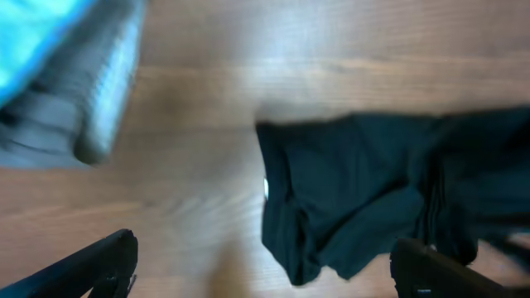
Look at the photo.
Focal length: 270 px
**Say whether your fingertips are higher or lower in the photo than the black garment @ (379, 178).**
In the photo, the fingertips appear lower than the black garment @ (379, 178).

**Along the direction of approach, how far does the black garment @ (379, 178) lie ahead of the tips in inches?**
I'd say 8.7 inches.

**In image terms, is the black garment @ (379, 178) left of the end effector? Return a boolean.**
false

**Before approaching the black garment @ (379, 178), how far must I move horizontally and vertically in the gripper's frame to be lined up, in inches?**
It's 5.7 inches to the right and 4.4 inches down.

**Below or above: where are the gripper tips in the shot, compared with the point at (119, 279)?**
In the shot, the gripper tips are above the point at (119, 279).

